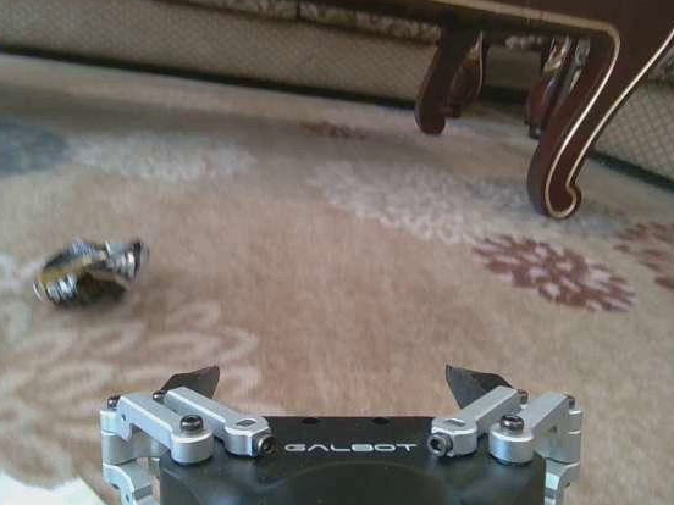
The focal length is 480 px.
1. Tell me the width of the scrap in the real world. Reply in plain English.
Side to side, the width of the scrap is about 8.6 cm.
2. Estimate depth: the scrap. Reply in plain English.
The range from the camera to the scrap is 39.0 cm.
